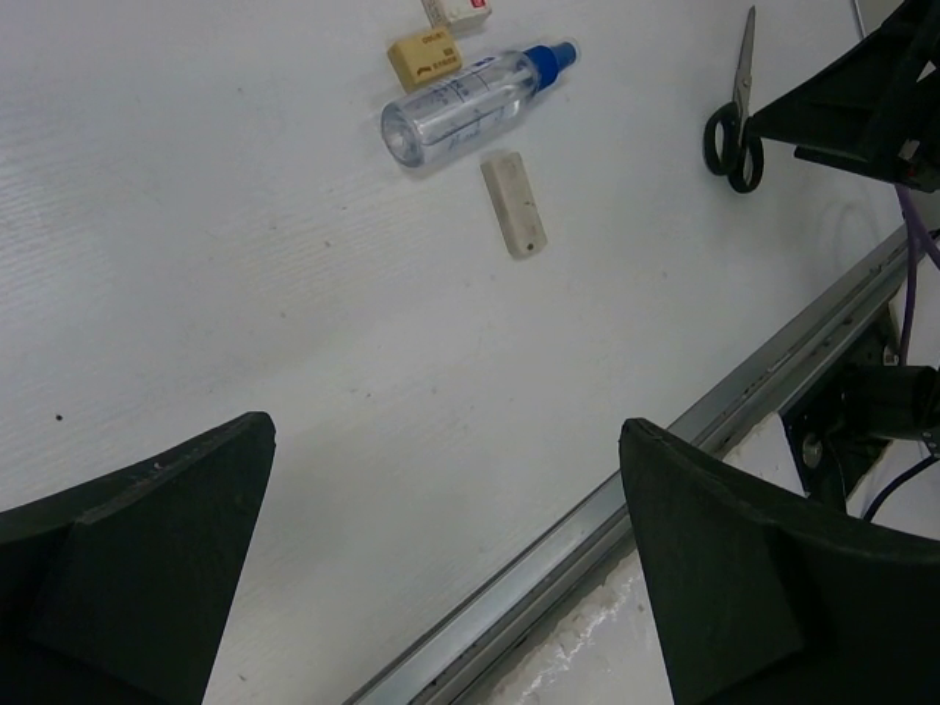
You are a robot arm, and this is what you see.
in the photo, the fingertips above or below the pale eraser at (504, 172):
below
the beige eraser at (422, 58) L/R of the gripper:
left
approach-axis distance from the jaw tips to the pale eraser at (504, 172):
19.2 cm
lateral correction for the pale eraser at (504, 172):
right 2.6 cm
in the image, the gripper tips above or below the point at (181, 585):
above
